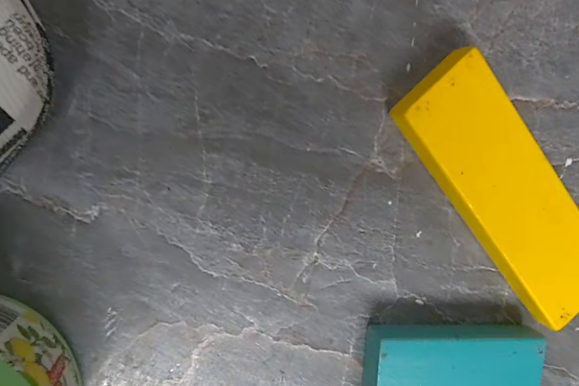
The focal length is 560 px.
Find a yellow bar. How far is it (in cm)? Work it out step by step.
Location: (459, 118)
Endpoints: (465, 219), (548, 161)
Span in pixels = sqrt((548 - 465)^2 + (219 - 161)^2) = 101 px
Real span ≈ 3.3 cm
Distance from the camera = focal length * real span / span in pixels = 560 * 3.3 / 101 = 18.3 cm
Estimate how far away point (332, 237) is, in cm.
18.7
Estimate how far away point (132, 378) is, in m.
0.180
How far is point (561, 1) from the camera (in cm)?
19.0
